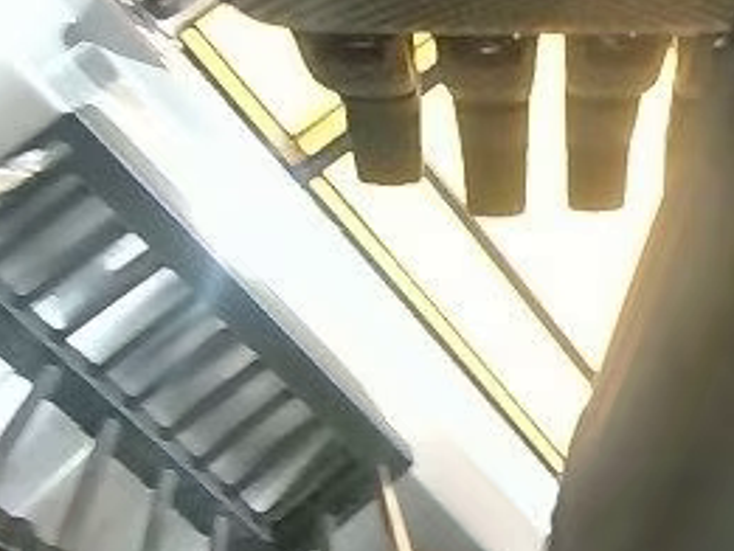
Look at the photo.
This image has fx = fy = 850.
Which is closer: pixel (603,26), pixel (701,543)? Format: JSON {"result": "pixel (701,543)"}
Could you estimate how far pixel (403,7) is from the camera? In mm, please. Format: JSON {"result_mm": 80}
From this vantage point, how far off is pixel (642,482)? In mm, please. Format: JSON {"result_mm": 60}
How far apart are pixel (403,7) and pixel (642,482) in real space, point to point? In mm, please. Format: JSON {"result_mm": 48}
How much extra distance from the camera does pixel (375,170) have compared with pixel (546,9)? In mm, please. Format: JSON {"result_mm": 68}
